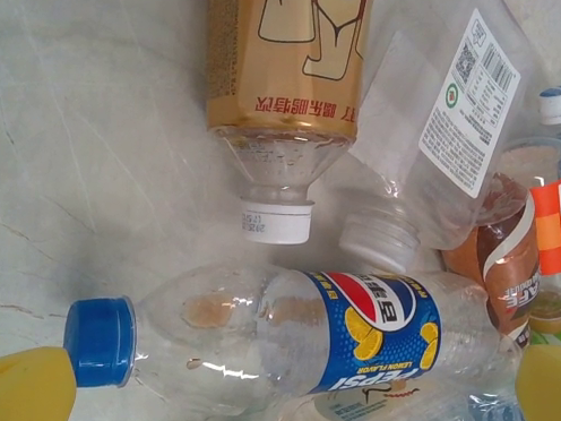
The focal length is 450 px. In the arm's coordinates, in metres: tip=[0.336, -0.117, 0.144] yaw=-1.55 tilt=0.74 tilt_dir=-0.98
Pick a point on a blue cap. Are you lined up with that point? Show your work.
Blue cap: at (100, 331)
Spot straight below the gripper: (117, 266)
Error right in the picture ≈ -0.018 m
Error up in the picture ≈ -0.013 m
Picture right, in the arm's axes = (cos(yaw), sin(yaw)) = (cos(-1.55), sin(-1.55)) = (0.021, -1.000)
Picture up, in the arm's axes = (-sin(yaw), cos(yaw)) = (1.000, 0.021)
Move = error right · picture right + error up · picture up = -0.018 · (0.021, -1.000) + (-0.013) · (1.000, 0.021) = (-0.013, 0.018) m
New position = tip + move = (0.336, -0.117) + (-0.013, 0.018) = (0.323, -0.099) m
Distance to move = √((-0.013)² + 0.018²) = 0.022 m
Lined up (within 0.02 m)? 0.022 ≥ 0.02, so no
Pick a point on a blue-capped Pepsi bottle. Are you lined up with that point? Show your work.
Blue-capped Pepsi bottle: at (231, 338)
Spot straight below the gripper: (117, 266)
Error right in the picture ≈ 0.024 m
Error up in the picture ≈ -0.020 m
Picture right, in the arm's axes = (cos(yaw), sin(yaw)) = (cos(-1.55), sin(-1.55)) = (0.021, -1.000)
Picture up, in the arm's axes = (-sin(yaw), cos(yaw)) = (1.000, 0.021)
Move = error right · picture right + error up · picture up = 0.024 · (0.021, -1.000) + (-0.020) · (1.000, 0.021) = (-0.019, -0.024) m
New position = tip + move = (0.336, -0.117) + (-0.019, -0.024) = (0.317, -0.141) m
Distance to move = √((-0.019)² + (-0.024)²) = 0.031 m
Lined up (within 0.02 m)? 0.031 ≥ 0.02, so no
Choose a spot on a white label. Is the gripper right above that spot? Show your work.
White label: at (464, 126)
Spot straight below the gripper: (117, 266)
Error right in the picture ≈ 0.166 m
Error up in the picture ≈ 0.064 m
Picture right, in the arm's axes = (cos(yaw), sin(yaw)) = (cos(-1.55), sin(-1.55)) = (0.021, -1.000)
Picture up, in the arm's axes = (-sin(yaw), cos(yaw)) = (1.000, 0.021)
Move = error right · picture right + error up · picture up = 0.166 · (0.021, -1.000) + 0.064 · (1.000, 0.021) = (0.067, -0.165) m
New position = tip + move = (0.336, -0.117) + (0.067, -0.165) = (0.403, -0.282) m
Distance to move = √(0.067² + (-0.165)²) = 0.178 m
Lined up (within 0.02 m)? 0.178 ≥ 0.02, so no
